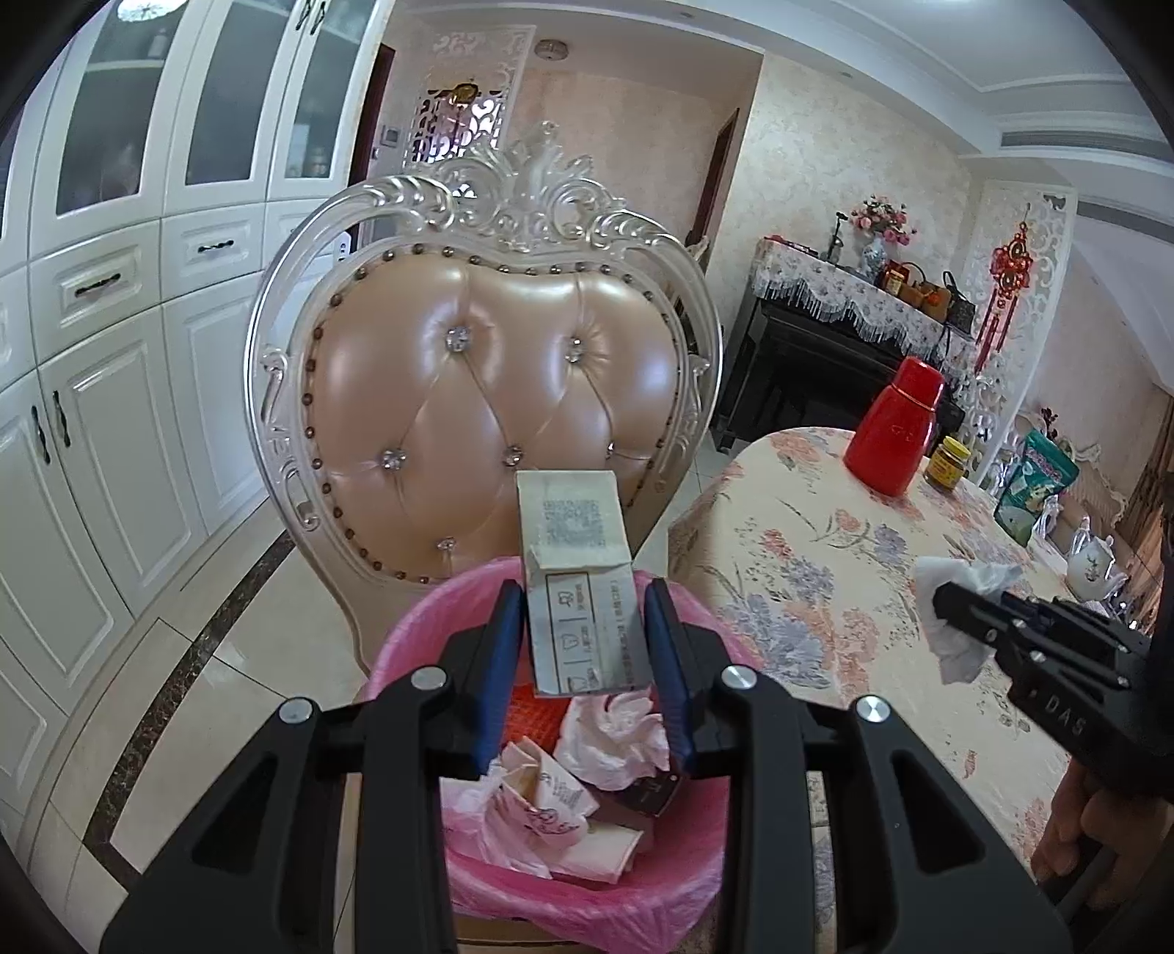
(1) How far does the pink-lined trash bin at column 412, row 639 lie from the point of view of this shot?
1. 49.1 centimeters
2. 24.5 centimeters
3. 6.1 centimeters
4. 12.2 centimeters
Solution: 2
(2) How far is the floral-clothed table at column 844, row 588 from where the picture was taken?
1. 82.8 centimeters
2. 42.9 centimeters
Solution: 2
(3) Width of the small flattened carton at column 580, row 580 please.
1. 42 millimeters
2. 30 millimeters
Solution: 2
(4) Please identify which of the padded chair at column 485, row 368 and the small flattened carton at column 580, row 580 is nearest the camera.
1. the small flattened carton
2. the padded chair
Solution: 1
